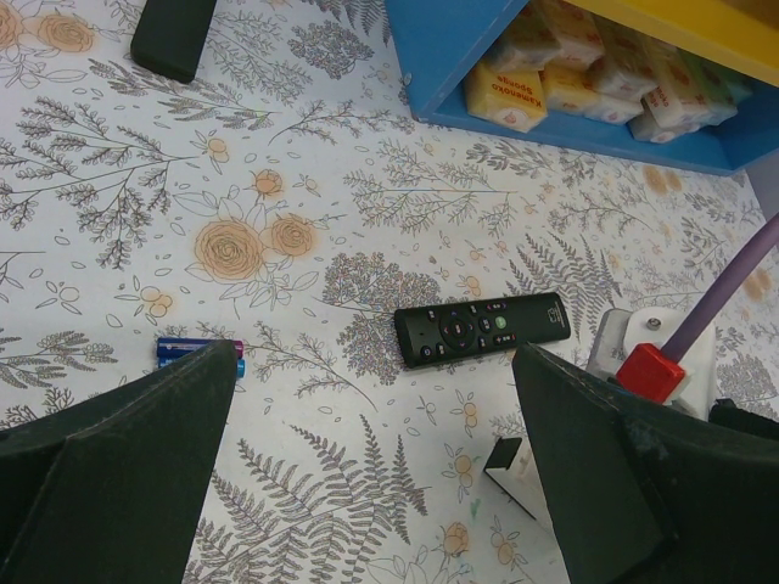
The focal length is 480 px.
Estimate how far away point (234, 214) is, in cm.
29.0
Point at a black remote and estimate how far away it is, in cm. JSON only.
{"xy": [442, 333], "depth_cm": 31.5}
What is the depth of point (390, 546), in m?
0.27
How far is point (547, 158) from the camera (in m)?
0.46
